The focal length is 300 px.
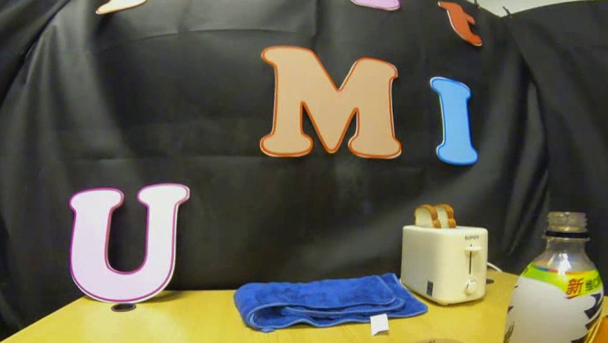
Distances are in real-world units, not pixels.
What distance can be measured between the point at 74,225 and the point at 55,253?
3.89 inches

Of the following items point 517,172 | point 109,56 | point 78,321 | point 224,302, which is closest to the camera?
point 78,321

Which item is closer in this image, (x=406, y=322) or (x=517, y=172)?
(x=406, y=322)

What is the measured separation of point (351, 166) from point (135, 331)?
1.883 ft

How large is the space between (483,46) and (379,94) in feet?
1.850

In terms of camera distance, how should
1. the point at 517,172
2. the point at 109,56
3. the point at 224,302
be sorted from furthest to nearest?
the point at 517,172
the point at 109,56
the point at 224,302

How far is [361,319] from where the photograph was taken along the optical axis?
1.273 ft

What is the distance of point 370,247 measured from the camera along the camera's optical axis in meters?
0.664

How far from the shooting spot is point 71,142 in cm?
53.8

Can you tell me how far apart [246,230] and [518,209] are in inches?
30.24

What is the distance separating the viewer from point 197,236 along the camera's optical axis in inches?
23.16

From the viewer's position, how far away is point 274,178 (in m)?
0.636

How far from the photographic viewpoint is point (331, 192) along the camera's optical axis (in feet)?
2.158

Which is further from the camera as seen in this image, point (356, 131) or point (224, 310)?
point (356, 131)

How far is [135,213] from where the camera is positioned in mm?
567

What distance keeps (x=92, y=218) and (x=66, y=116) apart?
302mm

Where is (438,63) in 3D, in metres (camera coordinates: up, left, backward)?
(0.400, -0.400, -0.789)

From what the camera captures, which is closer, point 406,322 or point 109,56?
point 406,322

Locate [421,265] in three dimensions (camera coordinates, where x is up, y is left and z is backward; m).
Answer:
(-0.205, -0.241, -0.531)

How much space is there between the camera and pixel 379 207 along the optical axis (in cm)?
68.5

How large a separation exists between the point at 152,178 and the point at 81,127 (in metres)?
0.247

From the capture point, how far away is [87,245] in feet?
1.597

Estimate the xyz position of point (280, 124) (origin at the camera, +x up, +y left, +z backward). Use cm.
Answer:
(12.0, 5.0, -64.0)
